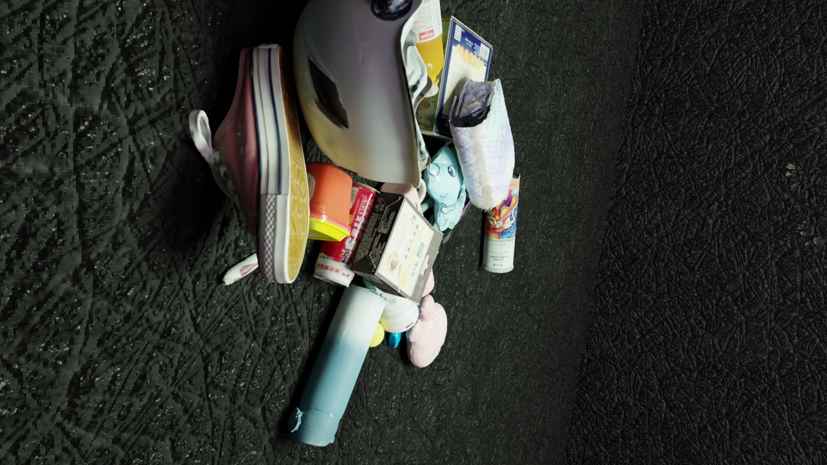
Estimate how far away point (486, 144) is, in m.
0.94
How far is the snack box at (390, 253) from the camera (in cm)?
80.4
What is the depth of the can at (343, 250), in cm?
78.4
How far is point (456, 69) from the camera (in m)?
0.97
